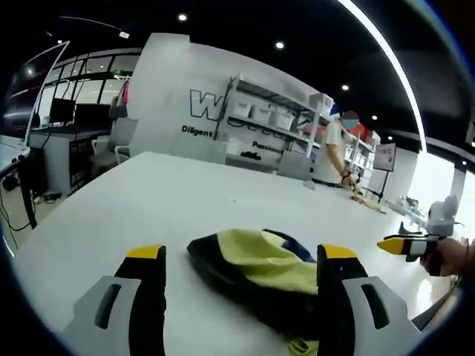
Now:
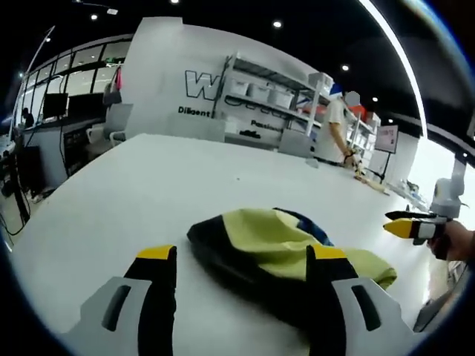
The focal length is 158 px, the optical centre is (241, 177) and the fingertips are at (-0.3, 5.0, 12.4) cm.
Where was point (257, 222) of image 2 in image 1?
[246, 240]
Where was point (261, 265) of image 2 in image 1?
[248, 275]
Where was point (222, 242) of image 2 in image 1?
[217, 257]
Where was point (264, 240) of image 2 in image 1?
[252, 255]
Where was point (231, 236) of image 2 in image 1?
[223, 251]
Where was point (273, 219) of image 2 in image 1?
[259, 238]
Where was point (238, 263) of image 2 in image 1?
[229, 274]
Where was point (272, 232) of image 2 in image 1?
[257, 249]
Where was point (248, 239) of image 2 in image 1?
[238, 254]
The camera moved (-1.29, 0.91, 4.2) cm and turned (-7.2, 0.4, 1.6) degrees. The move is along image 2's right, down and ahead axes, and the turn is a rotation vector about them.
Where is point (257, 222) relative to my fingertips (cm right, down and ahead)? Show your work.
Match in image 1: (246, 240)
Lens distortion: small
With the camera's turn undone = (246, 240) rotated by (7.2, -0.4, -1.6) degrees = (246, 218)
Parallax in x = 246 - 257 = -11 px
Pixels from centre = 246 - 241 = 5 px
Depth = (focal length * move right - pixels from centre * move ahead) / parallax = (158 * (-1.29) - 5 * 4.2) / (-11) = (-203.82 - 21) / (-11) = -224.82 / (-11) = 20.4 cm
Right of the camera ~ 2.2 cm
Down from the camera ~ 6.0 cm
From the fingertips = (right, down, depth) - fingertips = (2.2, 6.0, 20.4) - (-0.3, 5.0, 12.4) = (2.5, 1.0, 8.0) cm
Between the fingers? no
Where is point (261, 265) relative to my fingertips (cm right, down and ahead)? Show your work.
Match in image 1: (248, 275)
Lens distortion: too large to triangulate
Depth ~ 17.6 cm
Right of the camera ~ 2.6 cm
Down from the camera ~ 11.0 cm
From the fingertips = (right, down, depth) - fingertips = (2.6, 11.0, 17.6) - (-0.3, 5.0, 12.4) = (2.9, 6.0, 5.2) cm
Between the fingers? no
